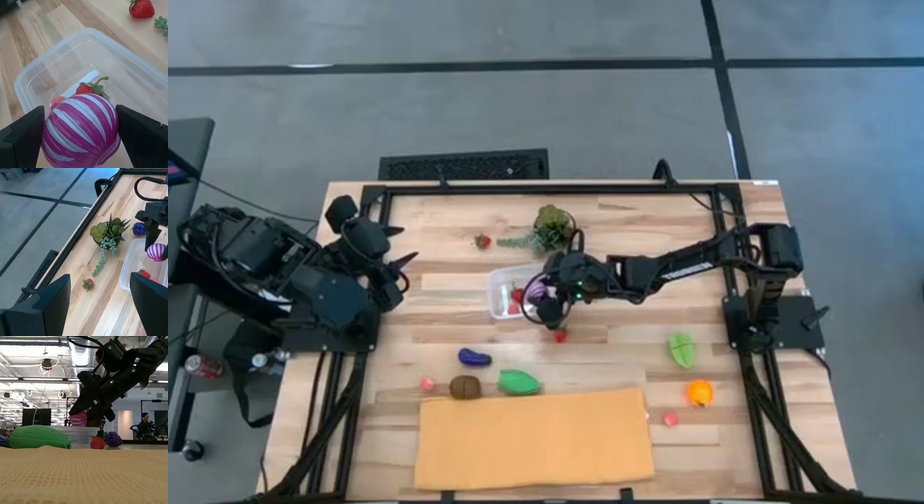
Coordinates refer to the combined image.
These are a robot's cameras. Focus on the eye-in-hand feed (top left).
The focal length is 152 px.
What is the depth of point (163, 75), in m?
0.131
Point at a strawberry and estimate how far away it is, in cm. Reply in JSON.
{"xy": [89, 87], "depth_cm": 17.2}
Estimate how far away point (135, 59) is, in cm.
14.9
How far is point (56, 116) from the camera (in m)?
0.089
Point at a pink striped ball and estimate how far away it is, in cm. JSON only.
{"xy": [80, 130], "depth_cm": 8.0}
